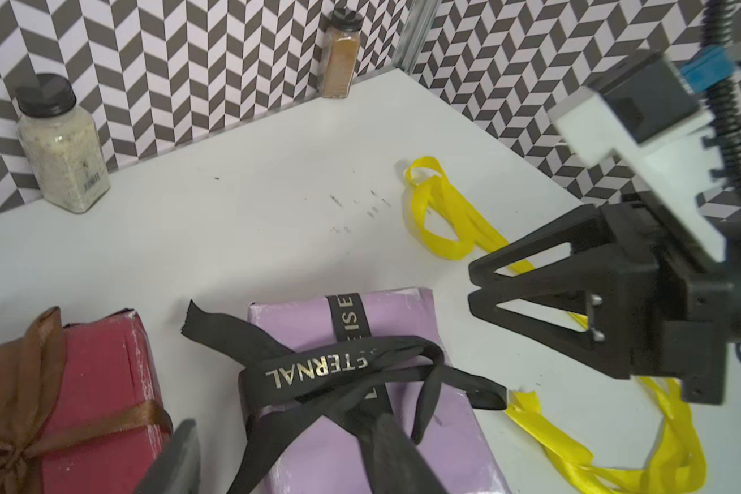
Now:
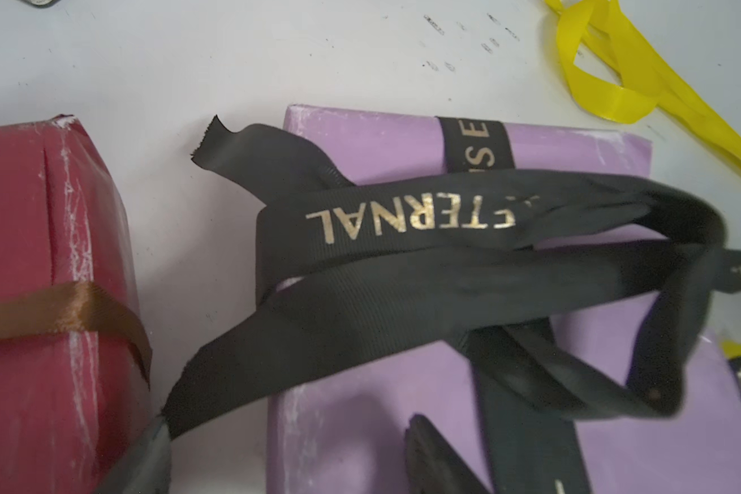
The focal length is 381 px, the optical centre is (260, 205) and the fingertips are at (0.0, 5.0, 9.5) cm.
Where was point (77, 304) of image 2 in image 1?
[148, 411]
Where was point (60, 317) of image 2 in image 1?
[141, 418]
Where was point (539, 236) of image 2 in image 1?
[379, 367]
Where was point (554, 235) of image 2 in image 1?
[386, 365]
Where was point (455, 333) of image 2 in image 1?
[339, 415]
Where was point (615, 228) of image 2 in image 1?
[411, 358]
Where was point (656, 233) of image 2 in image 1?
[428, 359]
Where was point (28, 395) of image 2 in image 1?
[131, 458]
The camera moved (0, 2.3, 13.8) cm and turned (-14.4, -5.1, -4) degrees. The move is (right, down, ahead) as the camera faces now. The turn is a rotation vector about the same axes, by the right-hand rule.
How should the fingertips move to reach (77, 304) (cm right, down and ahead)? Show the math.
In image 1: (148, 411)
Lens distortion: small
Corrected for the turn = (148, 411) rotated by (14.4, 5.1, 4) degrees = (183, 291)
Shift in x = 183 - 77 = 106 px
Pixels from centre = 183 - 260 = -77 px
Depth = (focal length · move right - pixels from centre · move ahead) / shift = (381 · 0 - (-77) · 13.8) / 106 = (0 - (-1062.6)) / 106 = 1062.6 / 106 = 10.0 cm
Right of the camera ≈ -4.8 cm
Down from the camera ≈ 2.4 cm
Offset = (right, down, depth) - fingertips = (-4.8, 2.4, 10.0) - (0.0, 5.0, 9.5) = (-4.8, -2.6, 0.5) cm
Would closing now pinch that exact spot? no
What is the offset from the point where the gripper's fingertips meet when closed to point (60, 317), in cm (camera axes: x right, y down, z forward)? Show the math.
In image 1: (141, 418)
Lens distortion: small
Corrected for the turn = (141, 418) rotated by (14.4, 5.1, 4) degrees = (177, 296)
Shift in x = 177 - 60 = 117 px
Pixels from centre = 177 - 260 = -83 px
Depth = (focal length · move right - pixels from centre · move ahead) / shift = (381 · 0 - (-83) · 13.8) / 117 = (0 - (-1145.4)) / 117 = 1145.4 / 117 = 9.8 cm
Right of the camera ≈ -5.2 cm
Down from the camera ≈ 2.7 cm
Offset = (right, down, depth) - fingertips = (-5.2, 2.7, 9.8) - (0.0, 5.0, 9.5) = (-5.2, -2.3, 0.3) cm
Would closing now pinch that exact spot? no
